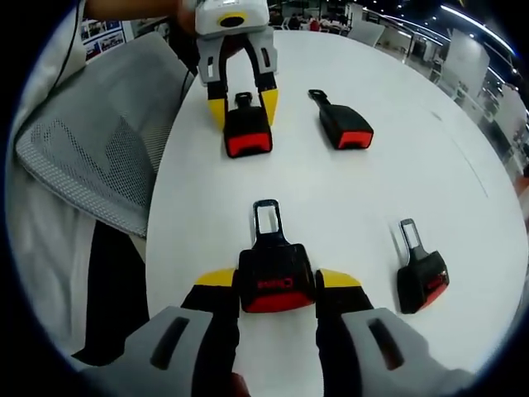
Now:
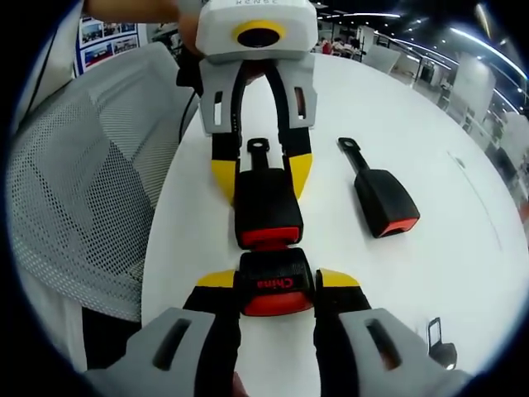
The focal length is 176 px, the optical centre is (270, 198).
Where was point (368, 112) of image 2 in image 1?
[340, 74]
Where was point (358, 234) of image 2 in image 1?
[322, 149]
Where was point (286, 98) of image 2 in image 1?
[256, 55]
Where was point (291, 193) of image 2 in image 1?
[265, 119]
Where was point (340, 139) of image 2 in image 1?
[310, 90]
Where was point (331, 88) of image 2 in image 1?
[309, 57]
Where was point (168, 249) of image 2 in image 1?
[174, 169]
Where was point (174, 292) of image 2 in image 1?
[178, 196]
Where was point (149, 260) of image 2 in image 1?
[158, 180]
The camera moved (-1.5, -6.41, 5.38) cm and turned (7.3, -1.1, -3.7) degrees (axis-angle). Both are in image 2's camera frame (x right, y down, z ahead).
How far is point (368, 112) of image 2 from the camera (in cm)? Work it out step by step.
In image 1: (340, 74)
Lens distortion: too large to triangulate
Depth by eye ~ 31.0 cm
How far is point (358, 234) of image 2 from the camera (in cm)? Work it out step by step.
In image 1: (322, 149)
Lens distortion: too large to triangulate
Depth by eye ~ 15.1 cm
